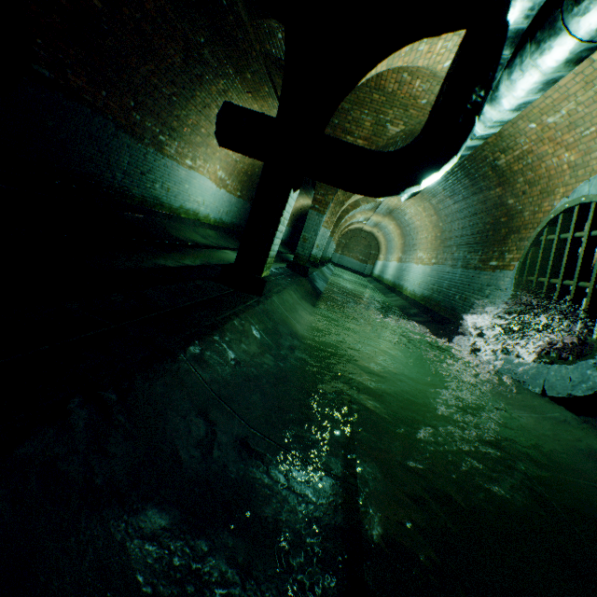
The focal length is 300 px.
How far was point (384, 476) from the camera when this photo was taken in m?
2.11

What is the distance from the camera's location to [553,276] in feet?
16.0

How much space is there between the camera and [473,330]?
7375 mm

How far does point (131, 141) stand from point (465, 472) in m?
9.18

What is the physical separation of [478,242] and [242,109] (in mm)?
7633

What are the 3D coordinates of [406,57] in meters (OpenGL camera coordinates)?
(1.53, 3.42, -4.24)

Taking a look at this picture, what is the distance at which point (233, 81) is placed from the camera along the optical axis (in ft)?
26.7

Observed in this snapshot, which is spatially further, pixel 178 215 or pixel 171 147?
pixel 178 215

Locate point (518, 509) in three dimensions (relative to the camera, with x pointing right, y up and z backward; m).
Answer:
(1.69, -1.62, -2.29)

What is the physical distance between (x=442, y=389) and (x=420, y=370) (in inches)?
23.2

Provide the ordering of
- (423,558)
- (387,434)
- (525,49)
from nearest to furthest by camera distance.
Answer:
(423,558)
(387,434)
(525,49)

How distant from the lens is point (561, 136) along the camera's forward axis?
5027 mm

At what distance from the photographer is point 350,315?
781 centimetres

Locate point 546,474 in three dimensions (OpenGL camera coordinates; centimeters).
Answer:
(226, -160, -272)

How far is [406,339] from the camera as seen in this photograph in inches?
290

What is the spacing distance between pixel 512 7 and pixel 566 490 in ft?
15.1

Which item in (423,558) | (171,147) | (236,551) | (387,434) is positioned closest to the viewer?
(236,551)

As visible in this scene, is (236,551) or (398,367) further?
(398,367)

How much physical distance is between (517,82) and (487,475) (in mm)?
4280

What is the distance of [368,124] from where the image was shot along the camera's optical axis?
23.6ft

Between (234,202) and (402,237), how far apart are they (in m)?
10.9

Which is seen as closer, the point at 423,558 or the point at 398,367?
the point at 423,558

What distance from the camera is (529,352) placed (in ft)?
16.5
